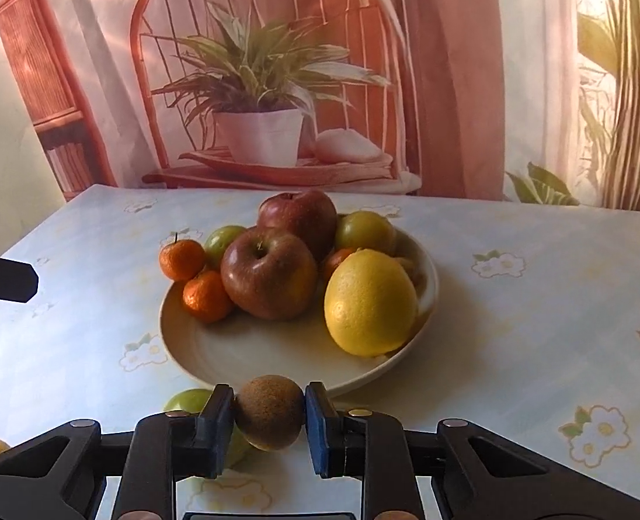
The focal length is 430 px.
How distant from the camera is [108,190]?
62.5cm

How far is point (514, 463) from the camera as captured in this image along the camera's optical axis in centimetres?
7.3

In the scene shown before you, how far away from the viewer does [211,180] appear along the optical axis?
68.1 cm

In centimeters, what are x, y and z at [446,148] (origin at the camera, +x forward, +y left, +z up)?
(53.1, -16.3, 14.2)

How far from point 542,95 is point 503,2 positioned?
0.118 meters

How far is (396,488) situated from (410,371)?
0.201m

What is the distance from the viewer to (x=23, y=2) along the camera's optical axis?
54.2cm

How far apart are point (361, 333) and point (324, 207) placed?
0.120m

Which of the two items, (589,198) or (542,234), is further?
(589,198)

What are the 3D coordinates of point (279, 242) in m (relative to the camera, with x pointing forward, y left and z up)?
(0.284, 0.026, 0.012)

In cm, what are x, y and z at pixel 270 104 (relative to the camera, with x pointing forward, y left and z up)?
(56.1, 6.2, 21.0)

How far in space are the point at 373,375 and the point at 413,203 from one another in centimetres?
24.8

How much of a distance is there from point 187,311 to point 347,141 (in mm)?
343

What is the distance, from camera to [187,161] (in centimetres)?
68.0

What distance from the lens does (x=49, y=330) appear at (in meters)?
0.344

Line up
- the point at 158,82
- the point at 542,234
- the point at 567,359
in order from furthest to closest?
the point at 158,82 → the point at 542,234 → the point at 567,359

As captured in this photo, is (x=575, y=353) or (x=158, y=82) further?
(x=158, y=82)

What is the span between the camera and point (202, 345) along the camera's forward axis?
0.297 metres

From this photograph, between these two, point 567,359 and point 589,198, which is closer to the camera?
point 567,359

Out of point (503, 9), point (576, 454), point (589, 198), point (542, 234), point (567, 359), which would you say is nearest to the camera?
point (576, 454)

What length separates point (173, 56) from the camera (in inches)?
22.09

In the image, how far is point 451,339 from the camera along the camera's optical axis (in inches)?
10.83

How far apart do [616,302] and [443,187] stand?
0.324m
